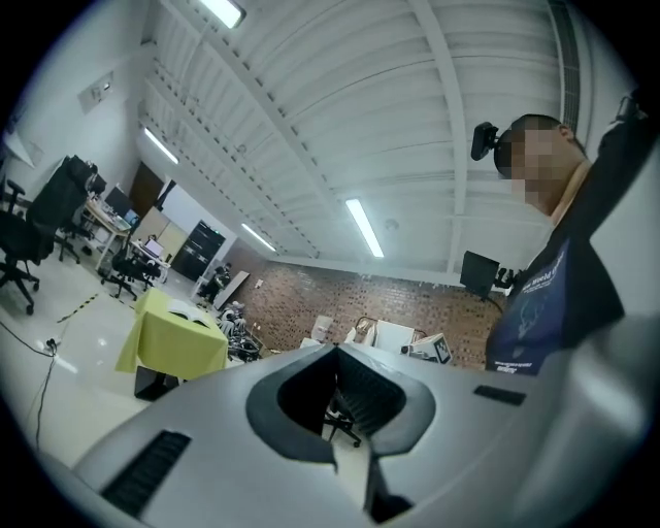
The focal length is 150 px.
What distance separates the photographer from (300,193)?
8.210 feet

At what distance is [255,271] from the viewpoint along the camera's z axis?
5485 mm

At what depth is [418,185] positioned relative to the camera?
1.58 metres

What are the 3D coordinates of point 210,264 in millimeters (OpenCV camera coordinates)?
(-7186, -136, 7767)

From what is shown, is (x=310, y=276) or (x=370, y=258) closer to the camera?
(x=370, y=258)

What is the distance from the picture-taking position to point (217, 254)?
26.309 feet

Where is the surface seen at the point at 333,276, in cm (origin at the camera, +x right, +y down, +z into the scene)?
(-0.1, 23.5, 359.8)

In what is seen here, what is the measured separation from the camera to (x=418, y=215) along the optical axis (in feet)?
6.41

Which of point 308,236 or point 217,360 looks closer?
point 217,360

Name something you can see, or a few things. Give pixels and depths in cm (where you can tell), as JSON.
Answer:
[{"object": "book", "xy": [191, 317], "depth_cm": 82.3}, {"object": "clothed table", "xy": [169, 348]}]

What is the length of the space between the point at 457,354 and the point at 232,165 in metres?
4.78

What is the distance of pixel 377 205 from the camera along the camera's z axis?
2128 mm

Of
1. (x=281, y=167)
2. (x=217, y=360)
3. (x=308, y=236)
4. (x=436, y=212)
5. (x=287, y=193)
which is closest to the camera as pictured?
(x=217, y=360)

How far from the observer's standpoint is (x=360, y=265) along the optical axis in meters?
3.40

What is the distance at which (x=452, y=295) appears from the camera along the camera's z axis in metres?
2.17

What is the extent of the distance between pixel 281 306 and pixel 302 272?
1072 millimetres

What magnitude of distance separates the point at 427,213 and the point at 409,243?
739mm

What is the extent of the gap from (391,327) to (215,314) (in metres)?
4.78
